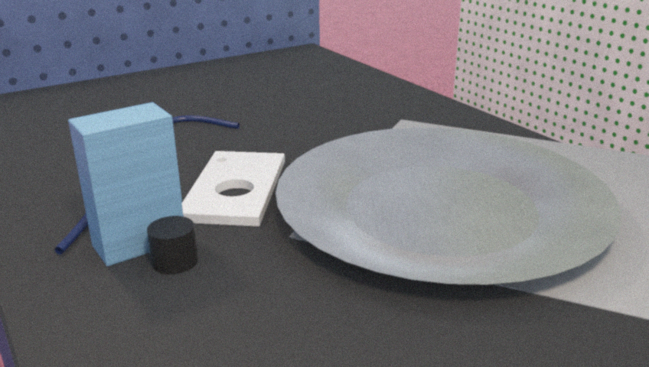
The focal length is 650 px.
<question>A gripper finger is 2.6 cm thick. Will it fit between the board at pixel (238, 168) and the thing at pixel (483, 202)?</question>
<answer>no</answer>
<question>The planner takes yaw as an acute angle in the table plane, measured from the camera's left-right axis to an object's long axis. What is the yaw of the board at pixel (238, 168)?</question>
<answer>84 degrees</answer>
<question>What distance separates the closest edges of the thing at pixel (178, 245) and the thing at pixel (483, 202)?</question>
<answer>6.4 cm</answer>
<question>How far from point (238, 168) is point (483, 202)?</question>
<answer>21.0 cm</answer>
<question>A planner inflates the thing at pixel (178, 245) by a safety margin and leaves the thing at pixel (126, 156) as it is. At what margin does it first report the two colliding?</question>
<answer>0.5 cm</answer>
